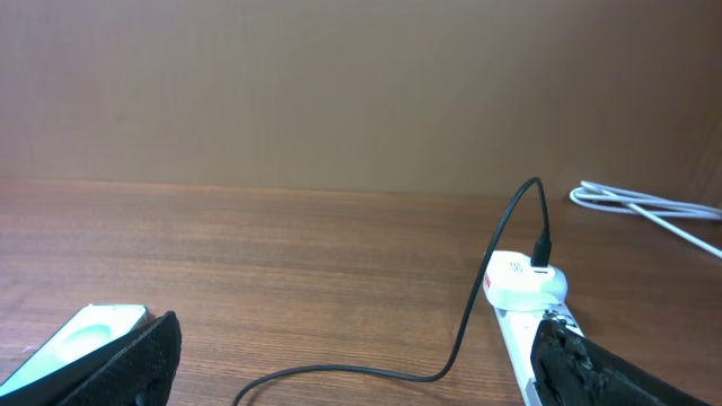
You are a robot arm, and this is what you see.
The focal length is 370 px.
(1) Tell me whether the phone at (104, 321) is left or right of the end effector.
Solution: Left!
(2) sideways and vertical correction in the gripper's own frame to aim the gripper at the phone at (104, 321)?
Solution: It's 24.0 centimetres left and 17.4 centimetres down in the gripper's frame.
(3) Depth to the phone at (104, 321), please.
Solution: The depth is 34.1 centimetres.
